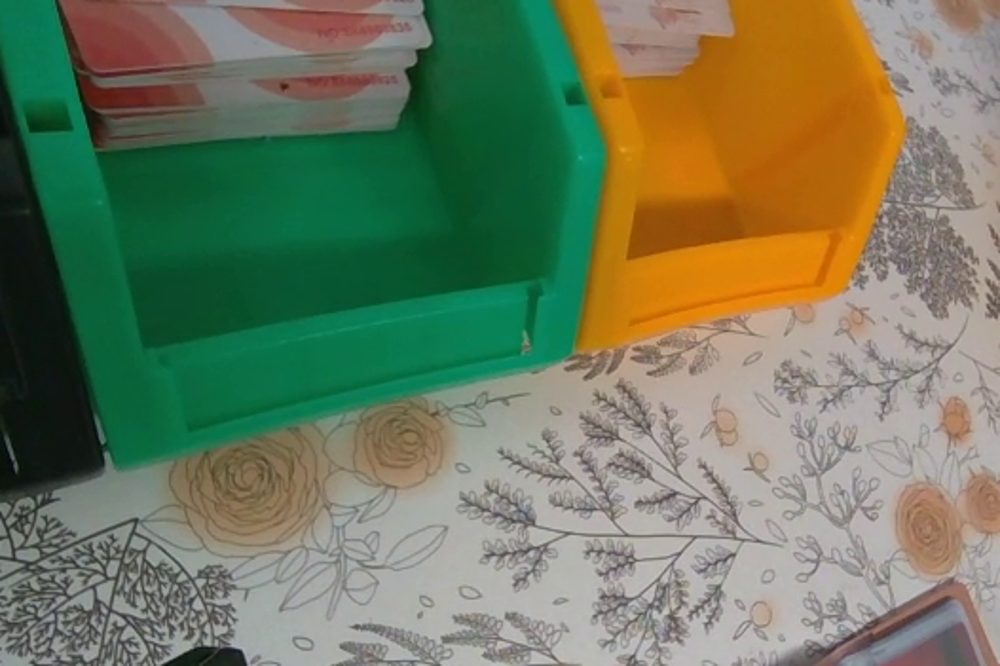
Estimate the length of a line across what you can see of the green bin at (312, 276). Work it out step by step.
Real size: about 12.0 cm
Edge pixels: (42, 207), (578, 76)
Size in the image = sqrt((578 - 42)^2 + (207 - 76)^2) = 552 px
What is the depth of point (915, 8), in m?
0.437
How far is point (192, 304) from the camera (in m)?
0.223
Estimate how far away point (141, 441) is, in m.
0.179
